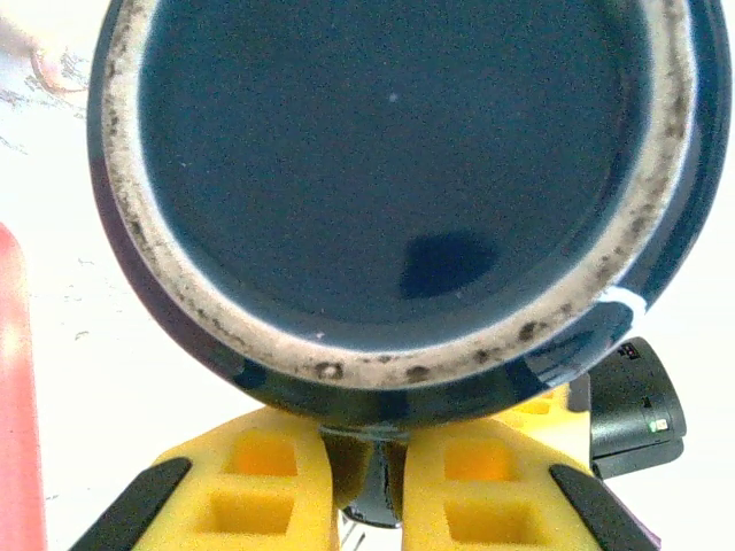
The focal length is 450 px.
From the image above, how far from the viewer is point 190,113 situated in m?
0.063

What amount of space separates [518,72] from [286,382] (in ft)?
0.161

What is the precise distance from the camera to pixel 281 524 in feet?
0.198

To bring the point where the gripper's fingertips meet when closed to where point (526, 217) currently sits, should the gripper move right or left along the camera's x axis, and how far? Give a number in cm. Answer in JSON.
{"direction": "right", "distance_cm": 1.9}

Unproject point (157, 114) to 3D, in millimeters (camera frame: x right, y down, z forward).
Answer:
(-29, -22, 63)

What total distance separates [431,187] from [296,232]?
0.062ft

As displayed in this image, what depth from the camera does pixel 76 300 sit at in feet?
1.073

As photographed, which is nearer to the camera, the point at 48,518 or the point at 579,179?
the point at 579,179

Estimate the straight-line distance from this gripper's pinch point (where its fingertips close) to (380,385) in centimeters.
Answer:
4.4

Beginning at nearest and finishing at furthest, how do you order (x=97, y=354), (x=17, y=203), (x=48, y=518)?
1. (x=48, y=518)
2. (x=17, y=203)
3. (x=97, y=354)

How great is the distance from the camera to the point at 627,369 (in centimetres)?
23.3

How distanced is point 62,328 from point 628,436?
0.359 m

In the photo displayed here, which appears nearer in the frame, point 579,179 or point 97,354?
point 579,179

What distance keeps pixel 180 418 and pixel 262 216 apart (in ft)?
1.302

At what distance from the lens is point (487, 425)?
0.074 metres

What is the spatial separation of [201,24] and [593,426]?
0.246 m

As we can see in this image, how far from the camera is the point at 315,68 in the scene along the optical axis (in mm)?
61

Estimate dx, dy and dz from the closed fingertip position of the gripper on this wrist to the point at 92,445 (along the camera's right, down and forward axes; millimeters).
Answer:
(-192, 91, 215)

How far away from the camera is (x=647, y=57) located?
52mm

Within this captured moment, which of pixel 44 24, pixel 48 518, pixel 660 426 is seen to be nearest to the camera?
pixel 660 426

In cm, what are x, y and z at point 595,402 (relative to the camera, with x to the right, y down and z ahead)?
(11.9, 6.7, 23.1)

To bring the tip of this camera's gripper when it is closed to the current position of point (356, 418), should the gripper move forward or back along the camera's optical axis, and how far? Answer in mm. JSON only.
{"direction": "back", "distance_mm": 38}

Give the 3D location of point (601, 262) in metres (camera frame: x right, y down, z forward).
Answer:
(0.028, -0.001, 0.053)

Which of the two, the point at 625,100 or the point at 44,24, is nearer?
the point at 625,100

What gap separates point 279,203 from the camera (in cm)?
6.1

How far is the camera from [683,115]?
0.165 feet
